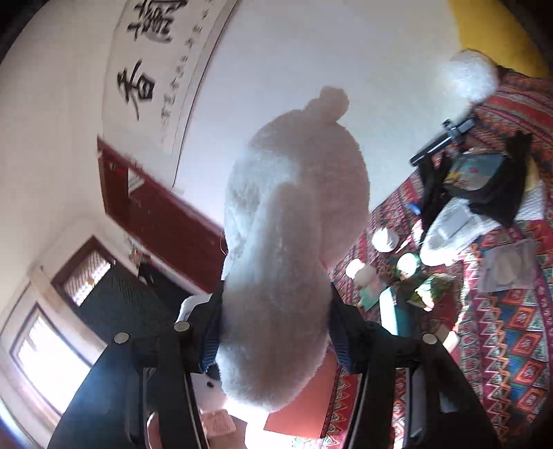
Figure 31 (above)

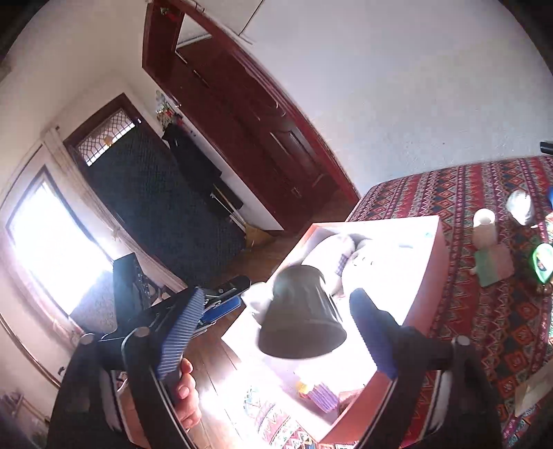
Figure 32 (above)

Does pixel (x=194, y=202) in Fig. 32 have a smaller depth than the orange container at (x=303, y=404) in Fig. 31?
no
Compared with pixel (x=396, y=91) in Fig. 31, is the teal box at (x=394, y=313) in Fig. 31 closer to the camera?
yes
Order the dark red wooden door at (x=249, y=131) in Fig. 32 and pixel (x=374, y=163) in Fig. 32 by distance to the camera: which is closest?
pixel (x=374, y=163) in Fig. 32
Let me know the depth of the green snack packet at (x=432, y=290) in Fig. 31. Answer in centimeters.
about 29.4 centimetres
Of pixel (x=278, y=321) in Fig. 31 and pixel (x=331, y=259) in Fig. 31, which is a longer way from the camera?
pixel (x=331, y=259) in Fig. 31
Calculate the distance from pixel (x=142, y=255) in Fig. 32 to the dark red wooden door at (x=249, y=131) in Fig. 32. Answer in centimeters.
about 153.0 centimetres
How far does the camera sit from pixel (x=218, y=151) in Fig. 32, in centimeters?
about 153.7 centimetres
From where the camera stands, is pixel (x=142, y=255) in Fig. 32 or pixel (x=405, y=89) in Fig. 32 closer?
pixel (x=405, y=89) in Fig. 32
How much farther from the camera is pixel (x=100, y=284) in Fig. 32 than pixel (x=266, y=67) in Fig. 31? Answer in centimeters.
90.6 centimetres
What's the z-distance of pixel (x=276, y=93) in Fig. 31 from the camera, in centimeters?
about 64.2 centimetres
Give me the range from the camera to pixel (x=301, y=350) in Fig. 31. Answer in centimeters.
about 8.0 centimetres
